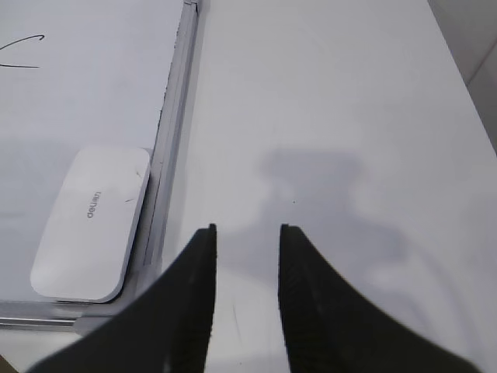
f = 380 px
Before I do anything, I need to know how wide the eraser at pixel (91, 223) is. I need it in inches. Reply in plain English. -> The eraser at pixel (91, 223) is roughly 2.5 inches across.
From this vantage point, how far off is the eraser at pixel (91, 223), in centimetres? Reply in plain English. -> The camera sees the eraser at pixel (91, 223) at a depth of 28.9 centimetres.
